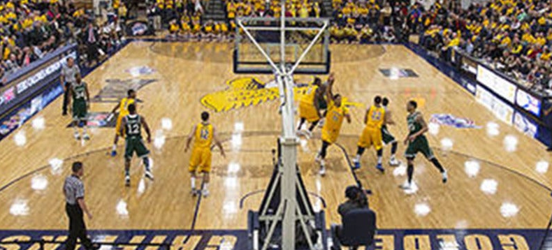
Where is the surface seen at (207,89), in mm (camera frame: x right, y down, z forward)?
(-2052, -1048, 21802)

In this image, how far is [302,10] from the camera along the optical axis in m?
34.7

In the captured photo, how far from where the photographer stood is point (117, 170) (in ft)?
46.3

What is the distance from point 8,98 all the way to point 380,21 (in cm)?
2110

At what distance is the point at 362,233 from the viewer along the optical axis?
959 cm

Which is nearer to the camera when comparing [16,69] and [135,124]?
[135,124]

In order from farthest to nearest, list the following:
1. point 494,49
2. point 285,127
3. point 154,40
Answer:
point 154,40
point 494,49
point 285,127

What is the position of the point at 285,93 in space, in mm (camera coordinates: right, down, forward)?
(123, -409, 9426)

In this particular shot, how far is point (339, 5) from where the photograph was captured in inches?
1430

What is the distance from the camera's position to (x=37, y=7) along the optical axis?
3217cm

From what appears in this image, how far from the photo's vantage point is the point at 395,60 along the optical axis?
28.0 meters

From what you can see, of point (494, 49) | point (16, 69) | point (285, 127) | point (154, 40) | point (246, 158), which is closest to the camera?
point (285, 127)

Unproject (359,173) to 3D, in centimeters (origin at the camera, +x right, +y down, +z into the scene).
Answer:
(163, 95, 1410)

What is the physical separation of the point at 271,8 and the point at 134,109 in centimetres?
2265

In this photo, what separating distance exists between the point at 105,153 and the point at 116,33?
1642cm

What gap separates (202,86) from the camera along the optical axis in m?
22.3

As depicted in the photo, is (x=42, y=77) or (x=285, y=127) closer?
(x=285, y=127)

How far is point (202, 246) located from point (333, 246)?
6.33ft

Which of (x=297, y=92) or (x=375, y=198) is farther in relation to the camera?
(x=297, y=92)

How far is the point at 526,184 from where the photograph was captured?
44.7 feet

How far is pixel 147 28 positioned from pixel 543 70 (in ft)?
62.0

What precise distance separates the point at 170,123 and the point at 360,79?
8223 mm

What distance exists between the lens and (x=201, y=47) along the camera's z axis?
30.3 m
